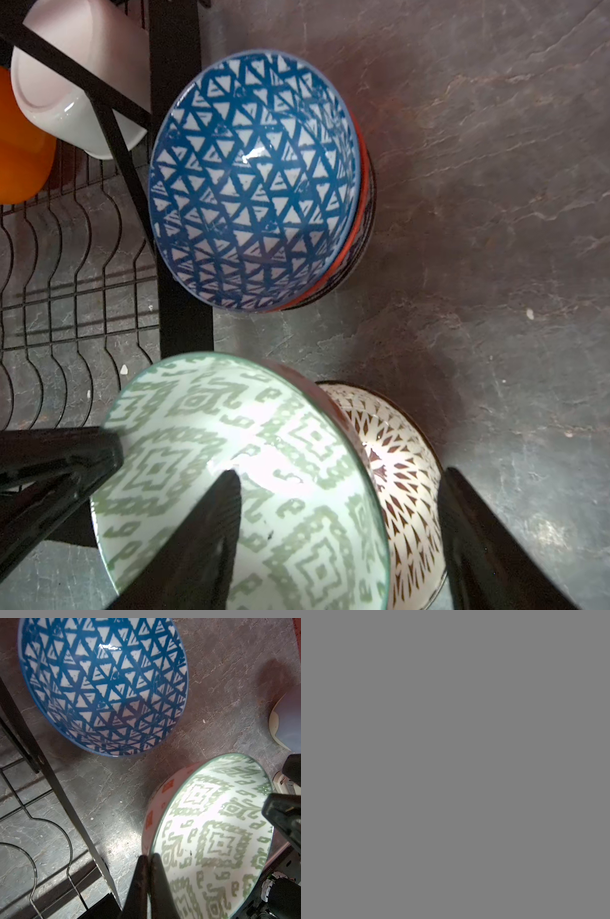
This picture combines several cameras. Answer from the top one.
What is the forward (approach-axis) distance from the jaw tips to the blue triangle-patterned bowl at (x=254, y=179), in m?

0.160 m

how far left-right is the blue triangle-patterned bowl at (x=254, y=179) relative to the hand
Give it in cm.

4.7 cm left

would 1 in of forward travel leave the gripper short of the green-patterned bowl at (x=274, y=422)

yes

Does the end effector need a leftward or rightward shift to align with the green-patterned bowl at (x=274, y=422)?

left

